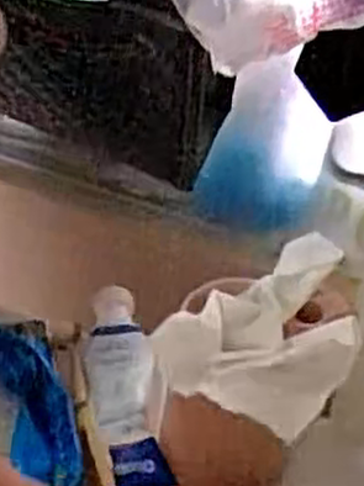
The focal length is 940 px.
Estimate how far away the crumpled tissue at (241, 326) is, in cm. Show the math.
Endpoints: (289, 242), (289, 445)
Physical size ≈ 11.2 cm
Size in the image = 445 − 242 = 203 px
Depth = focal length × physical size / size in the image = 940 × 11.2 / 203 = 51.9 cm
